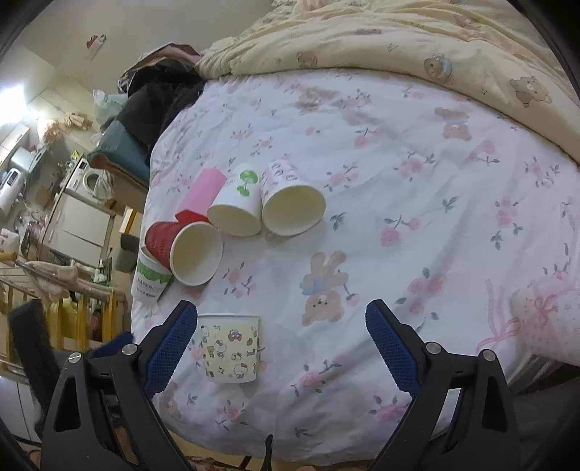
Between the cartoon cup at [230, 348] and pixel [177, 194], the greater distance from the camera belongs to pixel [177, 194].
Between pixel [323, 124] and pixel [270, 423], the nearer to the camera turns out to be pixel [270, 423].
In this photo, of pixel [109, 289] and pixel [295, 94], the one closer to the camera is pixel [295, 94].
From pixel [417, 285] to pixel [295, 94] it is 41.9 cm.
